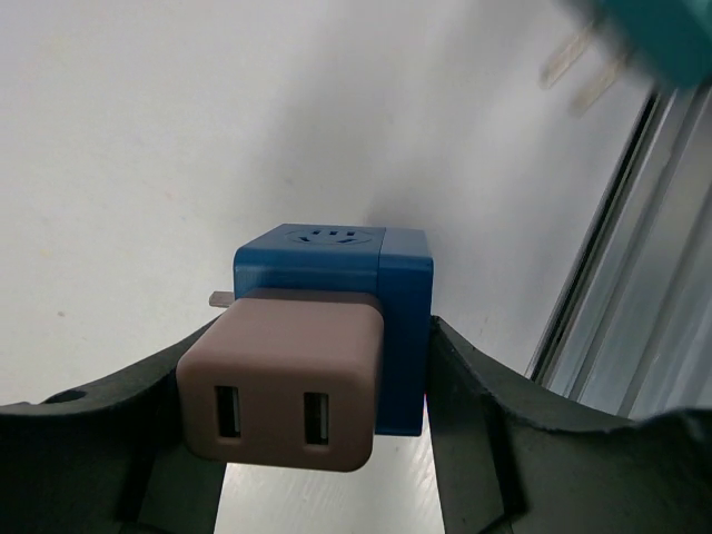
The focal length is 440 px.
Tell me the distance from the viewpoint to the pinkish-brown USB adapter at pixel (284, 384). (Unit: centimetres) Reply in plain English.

The camera's distance to the pinkish-brown USB adapter at pixel (284, 384) comes out to 8.3 cm.

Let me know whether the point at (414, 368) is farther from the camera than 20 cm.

No.

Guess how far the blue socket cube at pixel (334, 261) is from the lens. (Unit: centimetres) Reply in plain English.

The blue socket cube at pixel (334, 261) is at a depth of 12.4 cm.

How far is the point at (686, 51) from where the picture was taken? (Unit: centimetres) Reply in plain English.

Seen from the camera, the point at (686, 51) lies at a depth of 9.6 cm.

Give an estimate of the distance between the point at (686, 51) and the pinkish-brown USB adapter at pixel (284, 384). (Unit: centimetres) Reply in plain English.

distance from the point at (686, 51) to the pinkish-brown USB adapter at pixel (284, 384) is roughly 11.3 cm

